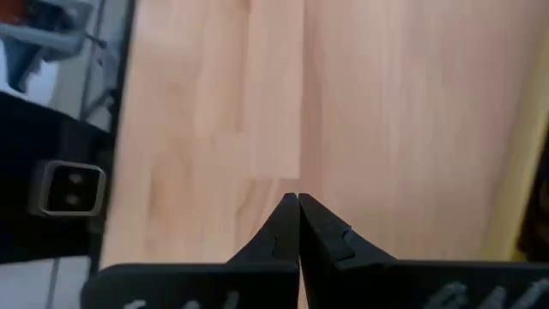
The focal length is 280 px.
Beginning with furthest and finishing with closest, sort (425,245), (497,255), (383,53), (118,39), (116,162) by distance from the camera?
(118,39), (116,162), (383,53), (425,245), (497,255)

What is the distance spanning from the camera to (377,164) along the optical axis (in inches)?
5.94

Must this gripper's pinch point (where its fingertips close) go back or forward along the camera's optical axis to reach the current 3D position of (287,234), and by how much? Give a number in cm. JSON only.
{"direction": "back", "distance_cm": 3.7}

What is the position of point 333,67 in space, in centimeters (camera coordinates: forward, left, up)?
(17.3, -3.7, 5.5)

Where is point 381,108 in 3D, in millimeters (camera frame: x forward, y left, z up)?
(155, -60, 26)

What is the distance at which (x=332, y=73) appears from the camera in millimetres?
172

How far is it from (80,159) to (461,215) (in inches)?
11.05

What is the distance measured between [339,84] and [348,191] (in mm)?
64

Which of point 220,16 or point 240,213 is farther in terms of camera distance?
point 220,16

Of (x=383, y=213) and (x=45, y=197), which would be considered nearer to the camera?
(x=383, y=213)

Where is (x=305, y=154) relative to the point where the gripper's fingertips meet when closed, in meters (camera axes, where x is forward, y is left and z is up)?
(0.063, -0.010, 0.020)

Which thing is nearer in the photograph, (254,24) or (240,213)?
(240,213)

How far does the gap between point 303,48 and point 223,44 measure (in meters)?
0.072

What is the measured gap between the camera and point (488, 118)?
13.0 centimetres

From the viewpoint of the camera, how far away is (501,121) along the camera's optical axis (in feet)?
0.419

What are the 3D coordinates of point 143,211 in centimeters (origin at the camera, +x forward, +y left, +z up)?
(23.5, 10.8, -4.6)

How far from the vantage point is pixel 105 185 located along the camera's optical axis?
10.09 inches

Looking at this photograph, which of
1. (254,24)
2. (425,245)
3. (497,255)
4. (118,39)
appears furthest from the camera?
(118,39)

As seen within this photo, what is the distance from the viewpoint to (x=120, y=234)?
246 millimetres

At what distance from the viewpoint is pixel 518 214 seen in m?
0.111

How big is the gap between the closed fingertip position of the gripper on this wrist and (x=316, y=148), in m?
0.066

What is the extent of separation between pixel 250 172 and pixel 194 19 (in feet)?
0.496

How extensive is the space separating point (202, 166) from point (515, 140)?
0.602 ft

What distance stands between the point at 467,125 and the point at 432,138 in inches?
0.63

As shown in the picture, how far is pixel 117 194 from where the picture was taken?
25.7 cm

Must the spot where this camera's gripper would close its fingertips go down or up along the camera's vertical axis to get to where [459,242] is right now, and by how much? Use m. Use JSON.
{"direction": "down", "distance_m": 0.020}

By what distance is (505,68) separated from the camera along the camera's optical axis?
13.0 centimetres
